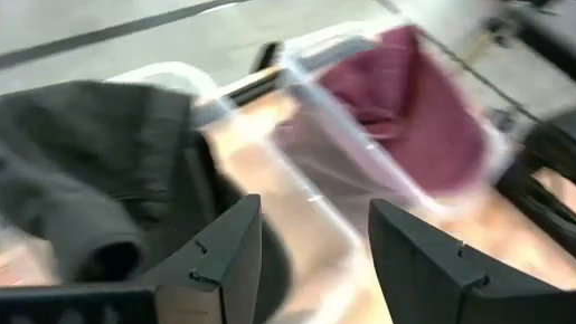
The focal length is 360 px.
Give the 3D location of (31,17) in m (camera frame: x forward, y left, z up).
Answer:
(1.596, 1.160, 0.656)

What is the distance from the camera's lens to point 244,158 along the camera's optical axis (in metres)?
0.491

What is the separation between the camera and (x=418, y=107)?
43.0cm

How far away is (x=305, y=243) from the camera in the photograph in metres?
0.453

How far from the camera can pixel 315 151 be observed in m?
0.440

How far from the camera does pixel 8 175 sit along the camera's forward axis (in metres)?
0.240

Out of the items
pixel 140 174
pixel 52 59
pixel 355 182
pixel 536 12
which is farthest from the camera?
pixel 52 59

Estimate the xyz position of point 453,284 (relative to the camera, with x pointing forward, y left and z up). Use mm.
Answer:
(65, -29, -22)

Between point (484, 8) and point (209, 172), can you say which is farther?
point (484, 8)

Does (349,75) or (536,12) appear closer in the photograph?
(349,75)

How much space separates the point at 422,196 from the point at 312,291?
0.171 m

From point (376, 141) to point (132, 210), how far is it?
0.889ft

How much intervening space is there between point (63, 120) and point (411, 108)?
14.10 inches

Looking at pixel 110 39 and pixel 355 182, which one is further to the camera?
pixel 110 39

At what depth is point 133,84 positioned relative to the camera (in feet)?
0.984

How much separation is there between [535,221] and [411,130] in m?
0.331

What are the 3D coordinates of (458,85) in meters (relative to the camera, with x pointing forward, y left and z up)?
(0.406, -0.193, 0.087)

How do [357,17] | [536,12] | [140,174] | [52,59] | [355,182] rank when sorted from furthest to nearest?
1. [357,17]
2. [52,59]
3. [536,12]
4. [355,182]
5. [140,174]

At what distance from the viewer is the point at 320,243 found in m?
0.460

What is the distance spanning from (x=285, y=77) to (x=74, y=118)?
217mm

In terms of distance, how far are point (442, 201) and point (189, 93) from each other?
26.2 centimetres

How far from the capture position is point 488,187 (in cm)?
60.4

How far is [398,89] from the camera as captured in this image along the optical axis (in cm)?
41.9
